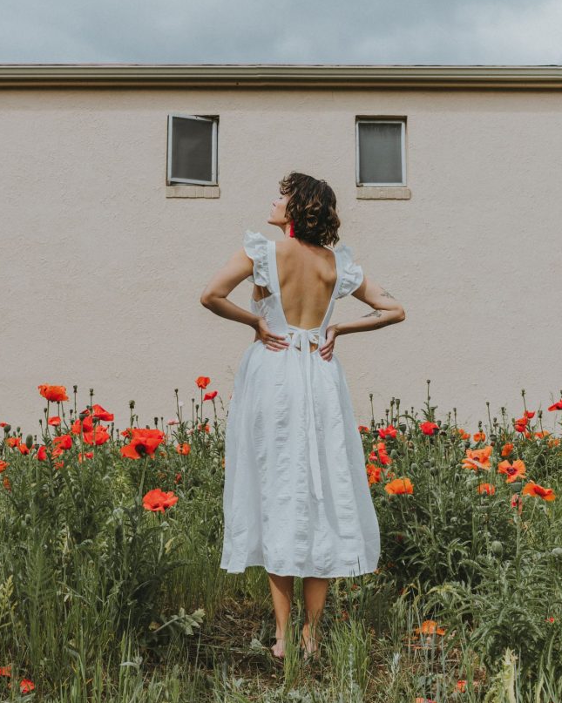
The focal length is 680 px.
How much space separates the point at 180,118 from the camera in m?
8.55

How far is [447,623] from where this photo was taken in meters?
2.50

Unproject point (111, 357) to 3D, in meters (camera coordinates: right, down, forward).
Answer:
(-2.07, 0.07, 8.29)

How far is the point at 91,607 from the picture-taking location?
2.34m

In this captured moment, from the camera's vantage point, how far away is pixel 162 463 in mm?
4481

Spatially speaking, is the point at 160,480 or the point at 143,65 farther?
the point at 143,65

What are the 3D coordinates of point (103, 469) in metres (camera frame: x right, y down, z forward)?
(-0.77, 0.51, 2.95)

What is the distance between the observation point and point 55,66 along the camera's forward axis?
8.34m

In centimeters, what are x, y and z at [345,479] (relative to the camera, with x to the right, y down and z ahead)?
(26, 51, 273)

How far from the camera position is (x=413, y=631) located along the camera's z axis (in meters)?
2.78

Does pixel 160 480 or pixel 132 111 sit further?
pixel 132 111

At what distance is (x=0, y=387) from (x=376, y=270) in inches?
190

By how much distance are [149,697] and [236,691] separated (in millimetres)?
324

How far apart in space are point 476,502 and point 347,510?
0.70m

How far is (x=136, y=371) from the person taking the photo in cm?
830

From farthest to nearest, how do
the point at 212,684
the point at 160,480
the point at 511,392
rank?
the point at 511,392 → the point at 160,480 → the point at 212,684

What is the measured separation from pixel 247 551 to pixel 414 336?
5992 mm

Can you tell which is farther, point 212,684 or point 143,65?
point 143,65

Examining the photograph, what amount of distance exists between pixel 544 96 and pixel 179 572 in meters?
8.05

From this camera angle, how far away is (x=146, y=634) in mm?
2497

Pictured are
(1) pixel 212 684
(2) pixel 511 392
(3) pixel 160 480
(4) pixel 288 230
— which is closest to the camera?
(1) pixel 212 684

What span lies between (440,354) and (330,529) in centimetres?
596

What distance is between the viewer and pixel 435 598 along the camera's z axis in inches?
110
